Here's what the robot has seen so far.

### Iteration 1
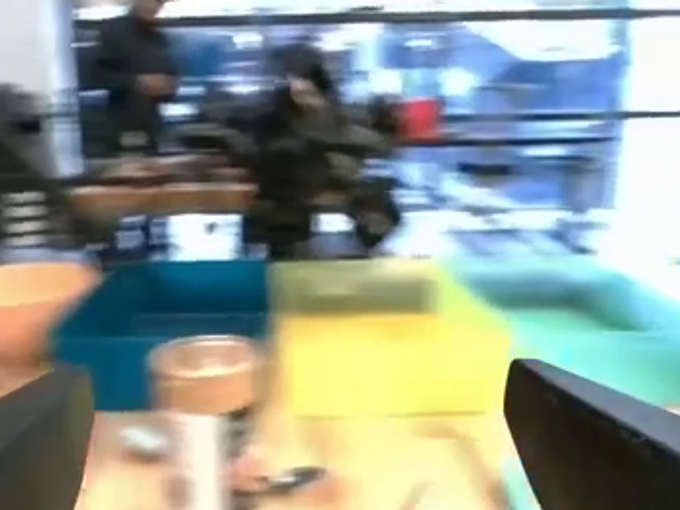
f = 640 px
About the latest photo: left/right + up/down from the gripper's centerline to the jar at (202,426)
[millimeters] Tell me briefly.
Translate 40 mm left and 135 mm down.

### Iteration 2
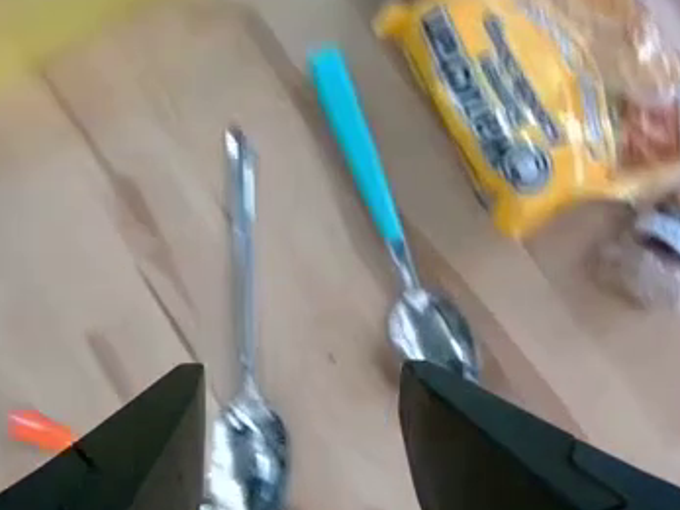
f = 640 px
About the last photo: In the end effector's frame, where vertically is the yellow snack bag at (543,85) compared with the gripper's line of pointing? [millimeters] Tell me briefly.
Estimate: 40 mm up.

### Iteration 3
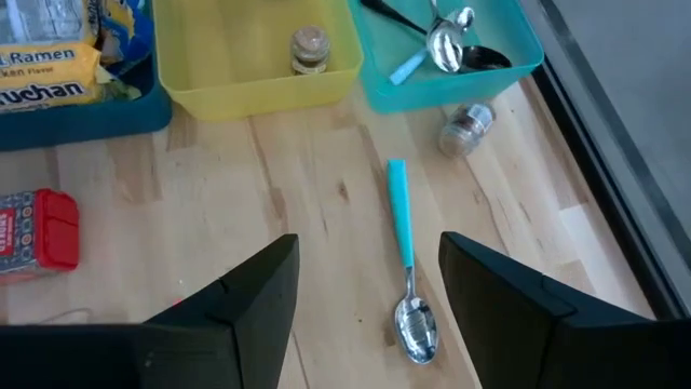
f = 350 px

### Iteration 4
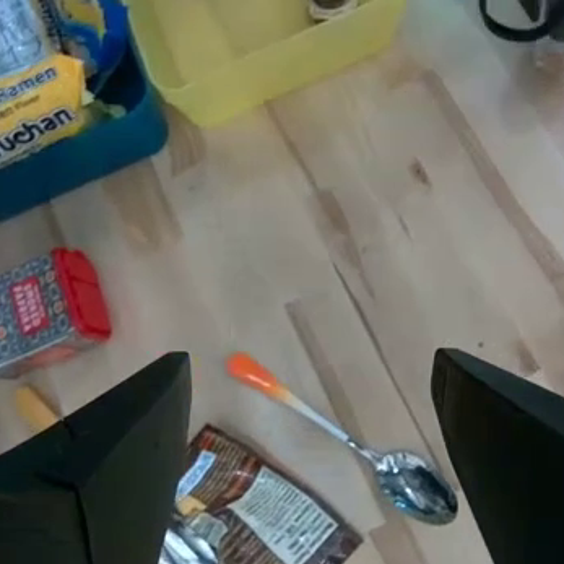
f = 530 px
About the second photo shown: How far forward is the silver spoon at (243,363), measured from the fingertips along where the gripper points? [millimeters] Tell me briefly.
Around 201 mm forward.

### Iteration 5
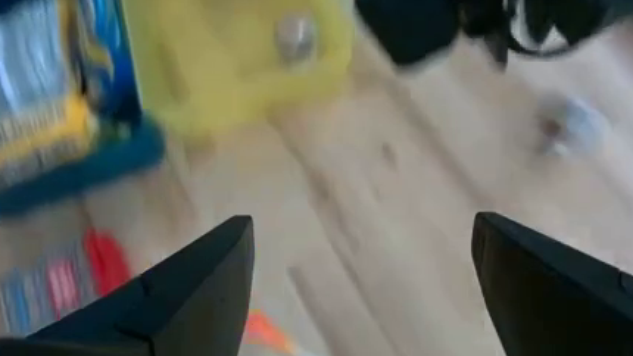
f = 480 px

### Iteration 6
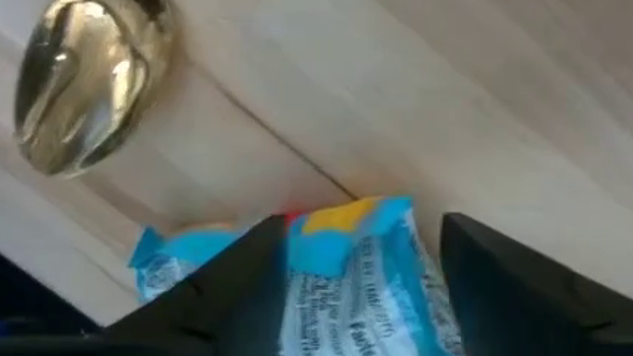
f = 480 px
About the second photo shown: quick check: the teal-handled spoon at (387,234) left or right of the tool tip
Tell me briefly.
The answer is right.
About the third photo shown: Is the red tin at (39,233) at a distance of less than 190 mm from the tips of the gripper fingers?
No.
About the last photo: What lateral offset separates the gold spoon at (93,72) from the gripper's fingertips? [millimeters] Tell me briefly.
About 72 mm left, I think.
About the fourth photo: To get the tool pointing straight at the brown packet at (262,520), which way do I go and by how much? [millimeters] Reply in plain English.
Needs 18 mm left and 202 mm down to point at the brown packet at (262,520).
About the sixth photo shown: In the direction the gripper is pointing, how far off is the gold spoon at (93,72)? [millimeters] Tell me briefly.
Roughly 27 mm ahead of the tips.
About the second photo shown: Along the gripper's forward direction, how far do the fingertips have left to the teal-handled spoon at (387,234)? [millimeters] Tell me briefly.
216 mm in the pointing direction.
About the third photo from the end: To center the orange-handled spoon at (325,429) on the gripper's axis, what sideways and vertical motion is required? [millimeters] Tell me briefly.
Just 23 mm right and 154 mm down.
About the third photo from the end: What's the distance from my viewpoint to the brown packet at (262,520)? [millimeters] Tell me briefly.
I'd say 336 mm.
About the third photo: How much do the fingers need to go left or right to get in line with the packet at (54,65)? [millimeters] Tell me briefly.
Roughly 221 mm left for the packet at (54,65).
